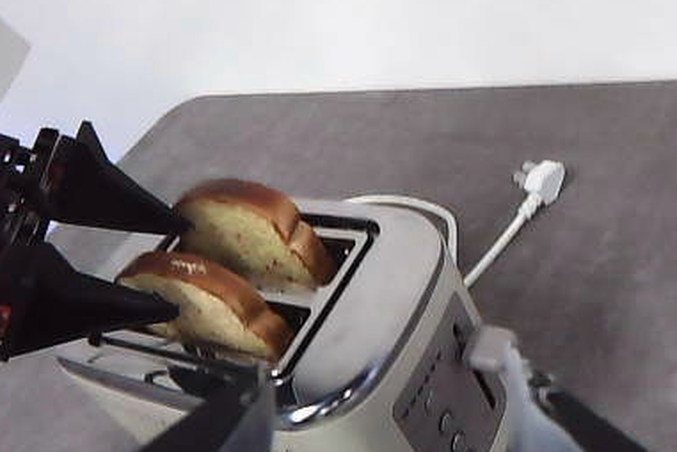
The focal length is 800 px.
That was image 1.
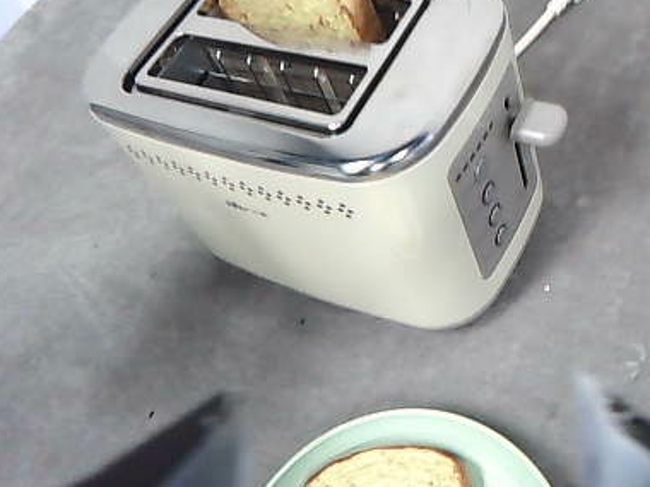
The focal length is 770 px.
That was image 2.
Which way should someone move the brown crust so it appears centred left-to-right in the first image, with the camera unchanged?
right
